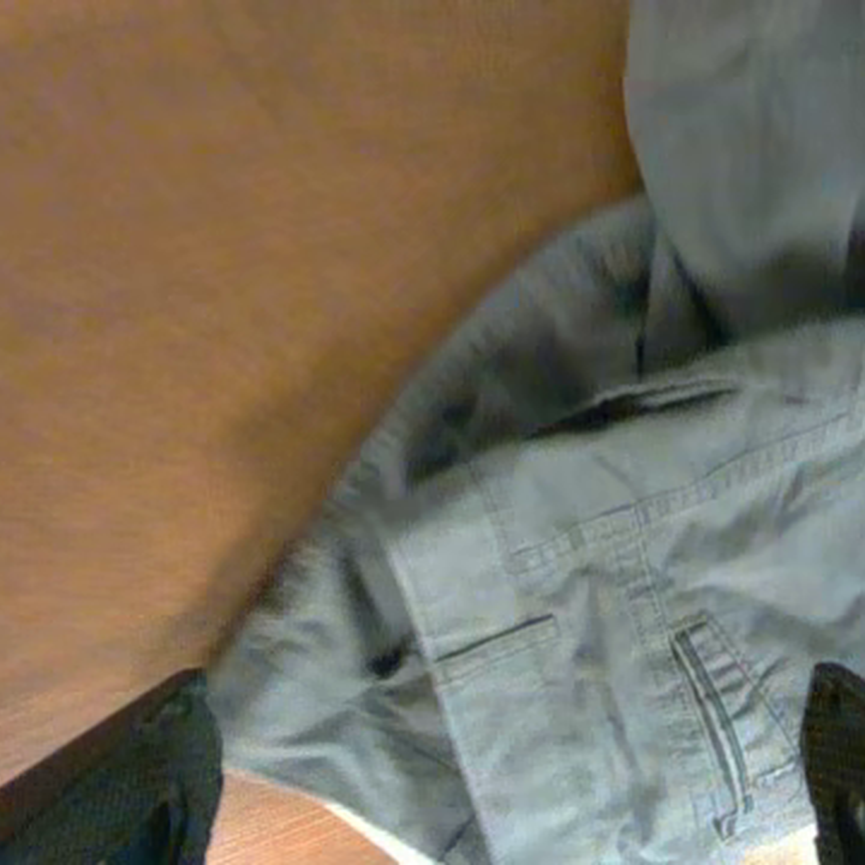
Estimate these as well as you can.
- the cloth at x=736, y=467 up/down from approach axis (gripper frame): down: 2.7 in
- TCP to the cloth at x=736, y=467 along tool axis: 7.5 in
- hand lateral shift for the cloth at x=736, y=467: right: 3.3 in
